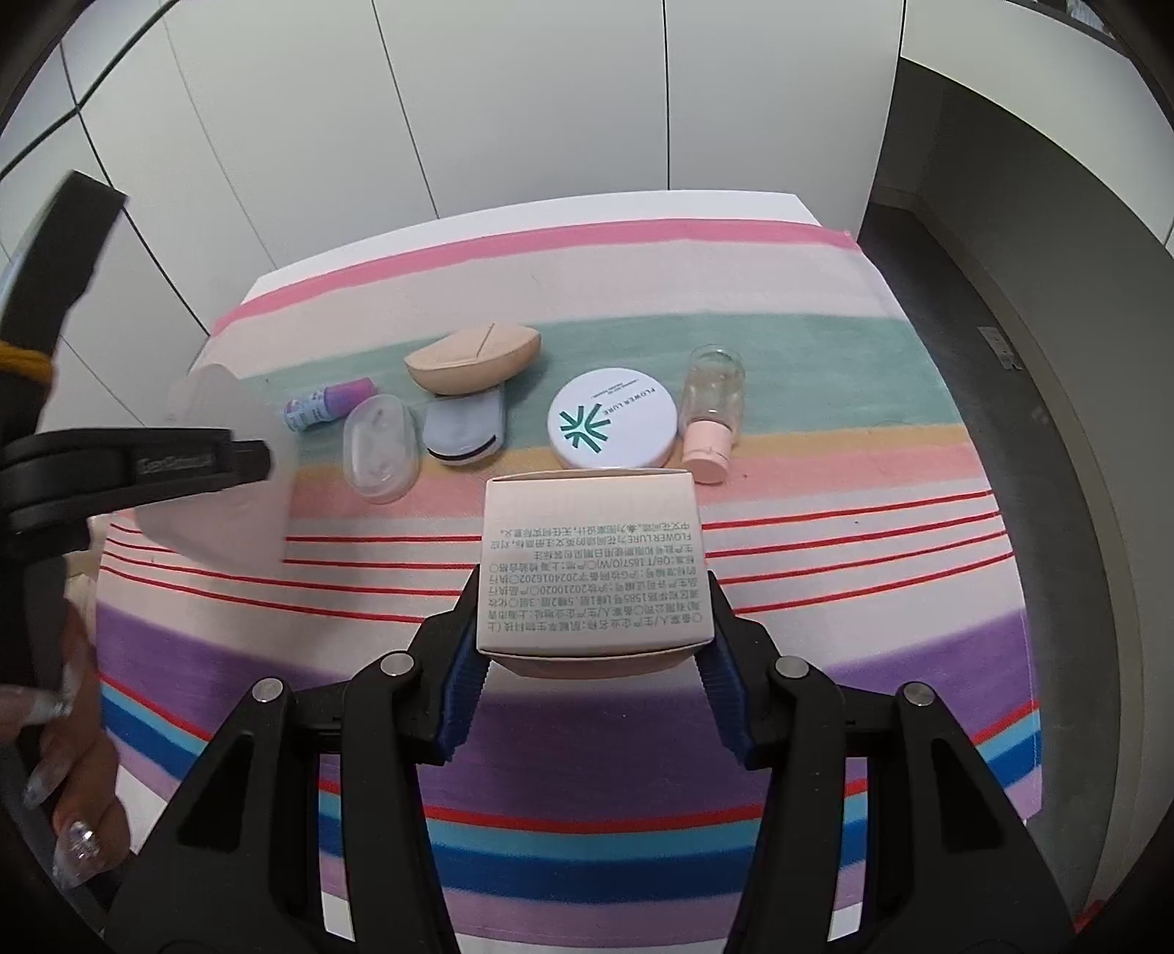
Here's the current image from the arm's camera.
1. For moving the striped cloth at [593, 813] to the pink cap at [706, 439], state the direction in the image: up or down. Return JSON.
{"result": "up"}
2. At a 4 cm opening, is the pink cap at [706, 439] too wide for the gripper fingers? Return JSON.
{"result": false}
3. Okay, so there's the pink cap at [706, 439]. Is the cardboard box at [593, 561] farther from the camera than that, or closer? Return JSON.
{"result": "closer"}
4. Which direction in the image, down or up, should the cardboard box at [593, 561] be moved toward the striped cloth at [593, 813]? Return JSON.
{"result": "down"}
